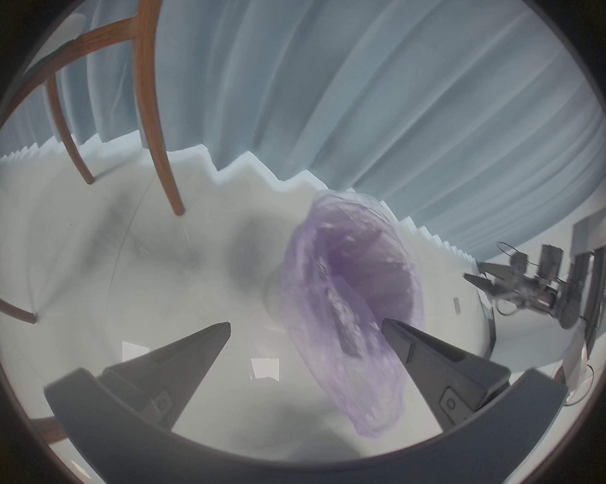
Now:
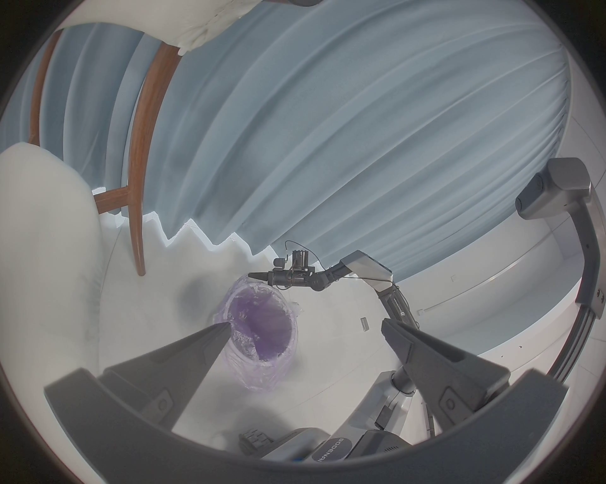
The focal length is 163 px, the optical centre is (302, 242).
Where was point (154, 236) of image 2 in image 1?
[201, 170]
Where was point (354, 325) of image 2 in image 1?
[446, 307]
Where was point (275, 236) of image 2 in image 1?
[366, 162]
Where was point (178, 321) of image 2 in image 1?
[227, 277]
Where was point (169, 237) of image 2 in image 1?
[218, 169]
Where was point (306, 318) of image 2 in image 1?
hidden
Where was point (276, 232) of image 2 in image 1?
[368, 155]
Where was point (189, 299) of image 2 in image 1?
[243, 248]
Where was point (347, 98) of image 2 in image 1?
out of view
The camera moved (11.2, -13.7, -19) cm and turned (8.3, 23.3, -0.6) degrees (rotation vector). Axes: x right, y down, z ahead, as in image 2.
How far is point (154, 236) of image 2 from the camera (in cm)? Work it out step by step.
In image 1: (201, 170)
Lens distortion: too large to triangulate
Estimated depth ~ 47.5 cm
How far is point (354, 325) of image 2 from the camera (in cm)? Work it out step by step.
In image 1: (446, 307)
Lens distortion: too large to triangulate
Estimated depth ~ 114.2 cm
